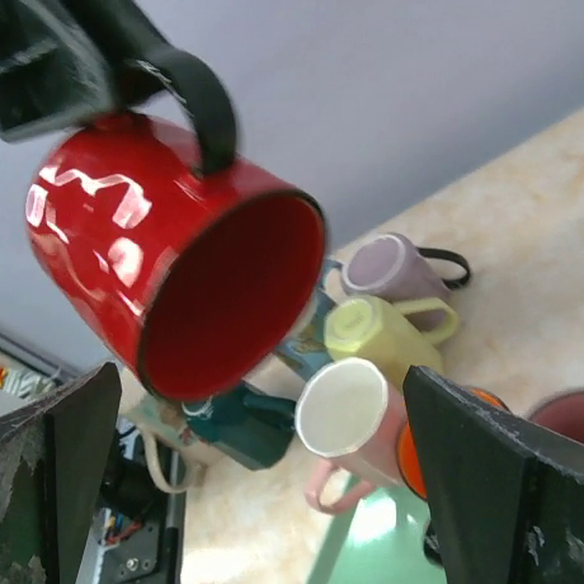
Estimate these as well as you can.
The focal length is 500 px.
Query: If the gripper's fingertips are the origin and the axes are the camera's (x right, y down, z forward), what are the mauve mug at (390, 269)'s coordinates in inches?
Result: (4.5, -2.3, 13.1)
